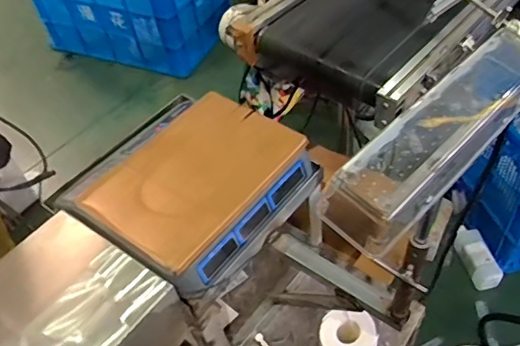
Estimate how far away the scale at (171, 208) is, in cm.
81.7
